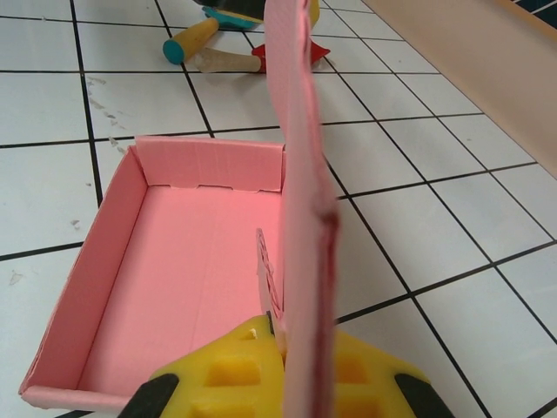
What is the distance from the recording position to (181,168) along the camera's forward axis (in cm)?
23.6

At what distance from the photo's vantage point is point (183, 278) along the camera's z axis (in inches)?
8.25

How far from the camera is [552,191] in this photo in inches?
15.79

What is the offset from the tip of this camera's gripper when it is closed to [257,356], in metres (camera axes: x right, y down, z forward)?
(-0.006, -0.005, -0.023)

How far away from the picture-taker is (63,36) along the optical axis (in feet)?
1.175

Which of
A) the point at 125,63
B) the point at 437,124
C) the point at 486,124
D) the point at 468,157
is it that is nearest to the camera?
the point at 125,63

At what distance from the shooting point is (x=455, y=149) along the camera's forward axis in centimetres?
40.8

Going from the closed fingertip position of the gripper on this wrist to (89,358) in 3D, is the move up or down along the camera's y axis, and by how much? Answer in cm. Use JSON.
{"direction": "down", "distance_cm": 4.1}

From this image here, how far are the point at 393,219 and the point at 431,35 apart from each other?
44.5 centimetres

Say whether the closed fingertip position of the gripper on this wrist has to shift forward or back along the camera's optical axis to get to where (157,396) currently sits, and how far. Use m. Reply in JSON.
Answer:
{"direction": "back", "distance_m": 0.036}

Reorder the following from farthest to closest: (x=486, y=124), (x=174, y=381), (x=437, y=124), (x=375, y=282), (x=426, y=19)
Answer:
1. (x=426, y=19)
2. (x=486, y=124)
3. (x=437, y=124)
4. (x=375, y=282)
5. (x=174, y=381)

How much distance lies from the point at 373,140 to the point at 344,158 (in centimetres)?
5.5

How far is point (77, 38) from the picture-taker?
0.361m

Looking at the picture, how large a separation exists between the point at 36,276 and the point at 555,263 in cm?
42.4

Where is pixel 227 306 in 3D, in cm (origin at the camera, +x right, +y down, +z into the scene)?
(-3.0, 5.5, 20.2)

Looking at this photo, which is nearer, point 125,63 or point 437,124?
point 125,63

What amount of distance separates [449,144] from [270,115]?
22.2cm

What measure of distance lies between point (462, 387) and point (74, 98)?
1.253 feet

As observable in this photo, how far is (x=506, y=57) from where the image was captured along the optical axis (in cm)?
48.5

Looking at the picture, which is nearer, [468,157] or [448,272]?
[448,272]

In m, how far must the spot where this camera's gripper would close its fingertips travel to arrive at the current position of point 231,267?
0.128

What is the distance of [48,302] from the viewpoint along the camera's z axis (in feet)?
0.641

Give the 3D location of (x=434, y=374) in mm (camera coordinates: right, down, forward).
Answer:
(104, 107, 226)

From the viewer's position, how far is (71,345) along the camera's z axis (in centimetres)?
16.4

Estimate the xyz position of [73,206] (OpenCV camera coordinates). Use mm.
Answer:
(-143, -4, 238)

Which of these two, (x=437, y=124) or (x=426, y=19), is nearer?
(x=437, y=124)

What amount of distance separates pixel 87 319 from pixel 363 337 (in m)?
0.167
